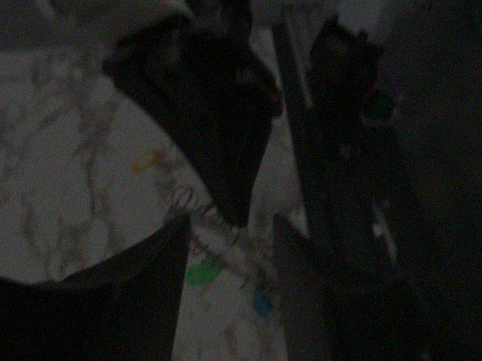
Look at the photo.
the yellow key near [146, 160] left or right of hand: Left.
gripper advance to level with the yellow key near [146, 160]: 245 millimeters.
